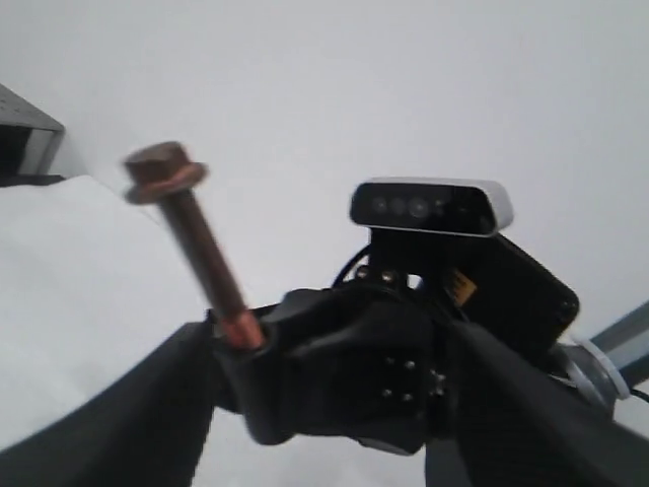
Q: At what distance from the camera does the spot at (68, 228) appear? Roughly is fine.
A: The camera is 60 centimetres from the spot at (68, 228).
Q: Give me the direct distance from the spot at (95, 20) to the spot at (73, 423). Roughly is fine.
A: Roughly 77 centimetres.
Q: The spot at (191, 463) is how far from the spot at (584, 124)? Roughly is fine.
A: They're about 62 centimetres apart.
Q: What distance separates the spot at (95, 20) from the camera? Roughly is fine.
A: It's roughly 72 centimetres from the lens.
